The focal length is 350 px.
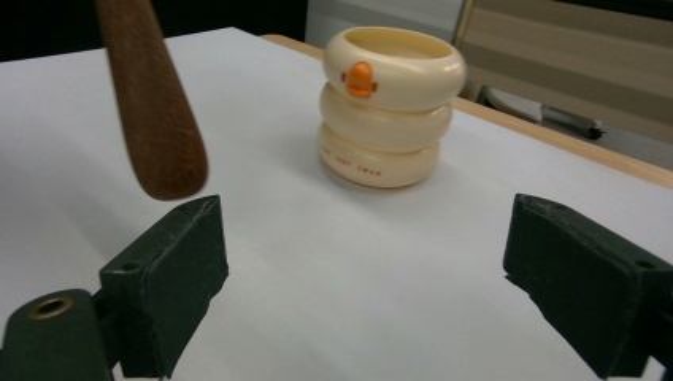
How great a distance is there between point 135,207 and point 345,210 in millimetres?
142

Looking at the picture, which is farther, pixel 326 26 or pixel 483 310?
pixel 326 26

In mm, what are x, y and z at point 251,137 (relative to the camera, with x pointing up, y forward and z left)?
(49, 313, 76)

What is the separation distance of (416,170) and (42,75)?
0.404m

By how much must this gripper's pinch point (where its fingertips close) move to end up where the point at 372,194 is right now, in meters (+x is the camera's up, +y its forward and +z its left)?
(0.006, 0.153, -0.020)

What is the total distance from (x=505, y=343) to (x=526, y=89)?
53.59 inches

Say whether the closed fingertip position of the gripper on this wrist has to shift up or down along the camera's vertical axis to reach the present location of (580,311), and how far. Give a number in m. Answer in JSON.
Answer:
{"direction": "down", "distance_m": 0.018}

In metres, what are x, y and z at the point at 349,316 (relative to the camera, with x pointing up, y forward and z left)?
(-0.066, 0.182, -0.008)

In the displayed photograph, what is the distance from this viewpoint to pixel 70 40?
0.615 meters

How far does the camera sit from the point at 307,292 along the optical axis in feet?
0.628

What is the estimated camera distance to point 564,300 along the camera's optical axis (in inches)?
3.13

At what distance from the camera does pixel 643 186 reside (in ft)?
1.039

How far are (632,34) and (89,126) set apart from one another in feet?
4.561

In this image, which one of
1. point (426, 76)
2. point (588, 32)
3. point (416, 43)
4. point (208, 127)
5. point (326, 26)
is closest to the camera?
point (426, 76)

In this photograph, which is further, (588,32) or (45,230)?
(588,32)

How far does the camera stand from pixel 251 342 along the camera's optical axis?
0.546 ft

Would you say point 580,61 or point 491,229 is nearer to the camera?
point 491,229

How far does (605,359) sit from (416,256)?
15.1 cm

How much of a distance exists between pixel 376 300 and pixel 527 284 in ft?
0.364

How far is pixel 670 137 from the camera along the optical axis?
3.578 feet

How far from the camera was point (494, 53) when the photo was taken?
1.298 m

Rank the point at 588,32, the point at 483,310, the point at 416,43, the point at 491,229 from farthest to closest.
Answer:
the point at 588,32 → the point at 416,43 → the point at 491,229 → the point at 483,310

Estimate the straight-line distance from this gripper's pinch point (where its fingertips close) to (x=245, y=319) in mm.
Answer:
101

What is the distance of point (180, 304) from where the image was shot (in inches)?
2.89

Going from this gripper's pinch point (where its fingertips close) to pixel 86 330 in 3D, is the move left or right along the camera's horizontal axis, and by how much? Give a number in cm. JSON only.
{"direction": "left", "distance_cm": 4.8}

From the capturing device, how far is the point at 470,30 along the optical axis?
131.0 cm

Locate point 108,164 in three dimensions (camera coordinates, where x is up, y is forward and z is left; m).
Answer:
(0.021, 0.261, 0.173)
